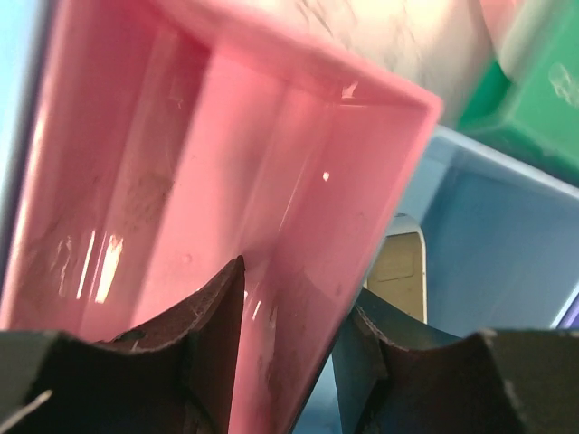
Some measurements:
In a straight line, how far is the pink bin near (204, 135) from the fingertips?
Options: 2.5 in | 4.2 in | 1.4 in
2.5 in
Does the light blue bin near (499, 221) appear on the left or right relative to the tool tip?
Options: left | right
right
